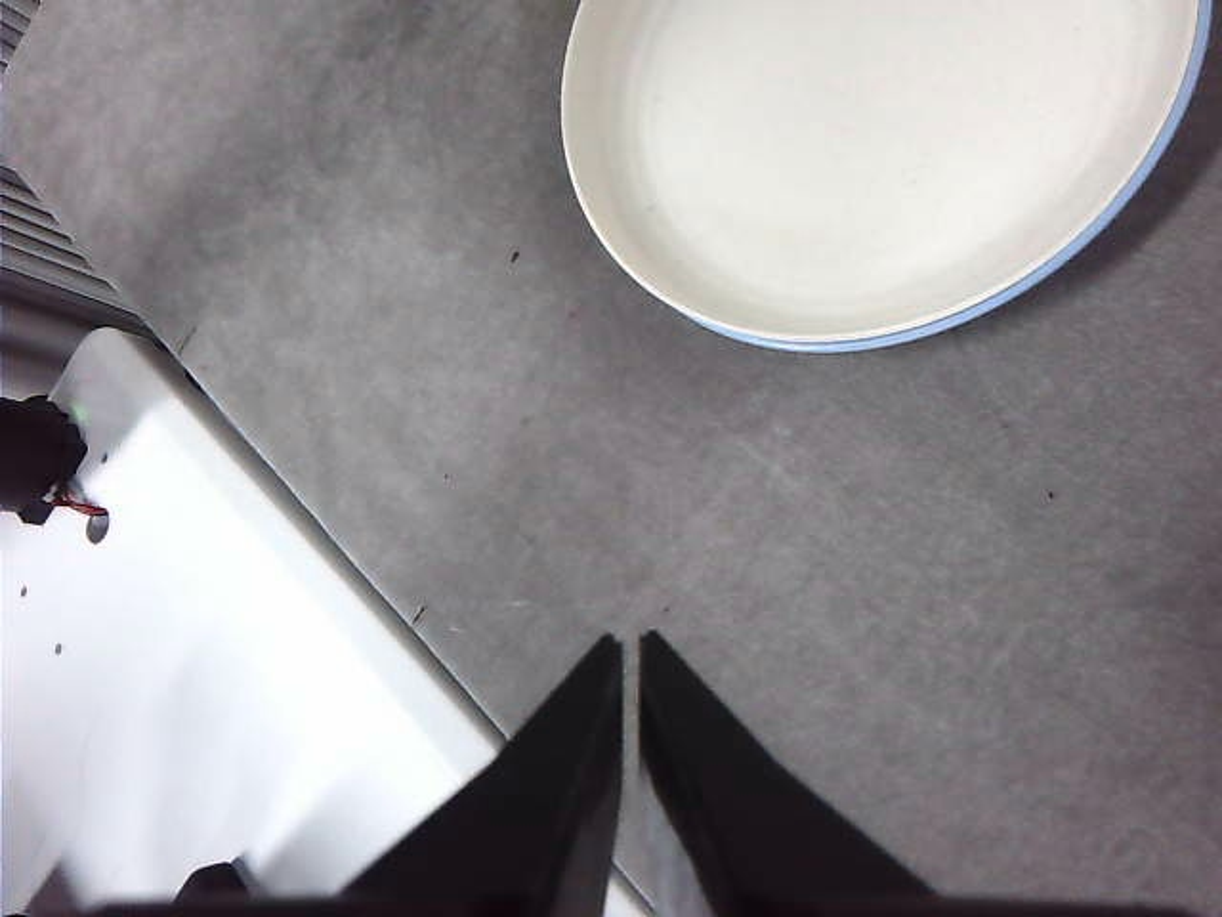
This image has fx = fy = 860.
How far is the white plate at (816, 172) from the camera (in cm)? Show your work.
Actual size ≈ 19.0 cm
Edge pixels: (571, 174), (1146, 174)
Apparent size = 1146 - 571 = 575 px
Depth = focal length * actual size / apparent size = 860 * 19.0 / 575 = 28.4 cm
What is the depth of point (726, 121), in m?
0.326
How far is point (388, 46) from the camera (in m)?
0.430
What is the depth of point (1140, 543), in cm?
24.6
